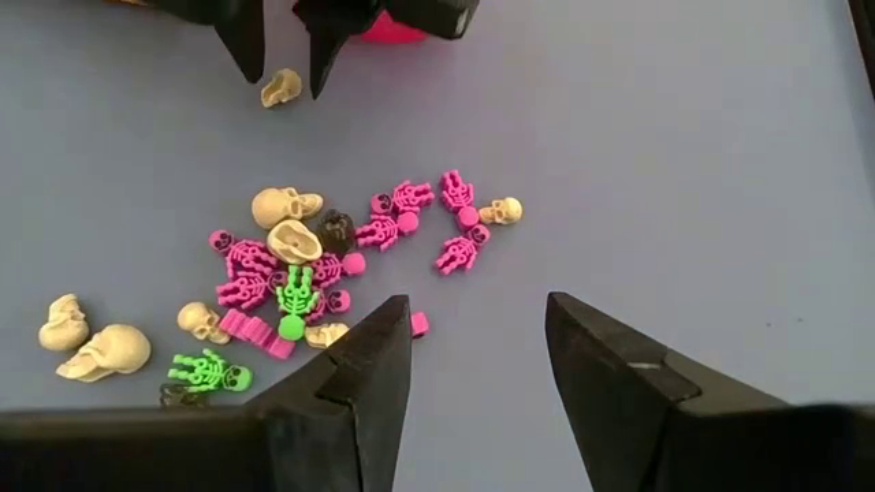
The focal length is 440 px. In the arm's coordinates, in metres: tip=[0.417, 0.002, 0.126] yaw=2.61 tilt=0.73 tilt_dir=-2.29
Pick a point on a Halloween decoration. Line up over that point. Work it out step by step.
Halloween decoration: at (315, 279)
Going straight down, the gripper lands at: (414, 364)
Offset right in the picture: about -0.051 m
Offset up in the picture: about 0.038 m
Picture right, in the arm's axes = (cos(yaw), sin(yaw)) = (cos(2.61), sin(2.61)) = (-0.862, 0.507)
Picture up, in the arm's axes = (-sin(yaw), cos(yaw)) = (-0.507, -0.862)
Move = offset right * picture right + offset up * picture up = -0.051 * (-0.862, 0.507) + 0.038 * (-0.507, -0.862) = (0.025, -0.059) m
Goal = tip + move = (0.417, 0.002) + (0.025, -0.059) = (0.442, -0.057) m
Length of the move = sqrt(0.025^2 + (-0.059)^2) = 0.064 m
Lined up before the move (within 0.02 m)? 0.064 >= 0.02, so no
